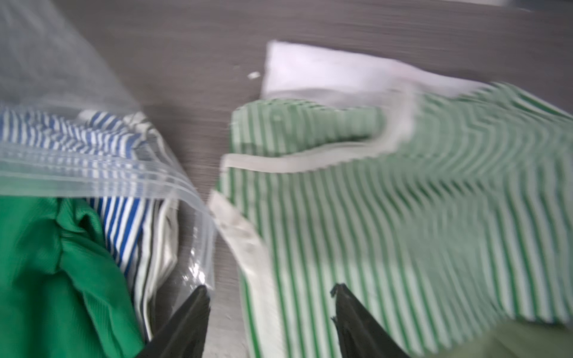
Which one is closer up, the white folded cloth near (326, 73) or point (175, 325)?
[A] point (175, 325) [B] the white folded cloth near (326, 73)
A
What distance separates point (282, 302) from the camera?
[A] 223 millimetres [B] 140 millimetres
B
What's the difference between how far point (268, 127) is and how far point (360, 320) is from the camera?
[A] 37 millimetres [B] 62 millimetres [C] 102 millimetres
C
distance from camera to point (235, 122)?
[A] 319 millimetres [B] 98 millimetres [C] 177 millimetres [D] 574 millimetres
C
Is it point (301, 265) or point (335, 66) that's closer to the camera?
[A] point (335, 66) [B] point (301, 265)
B
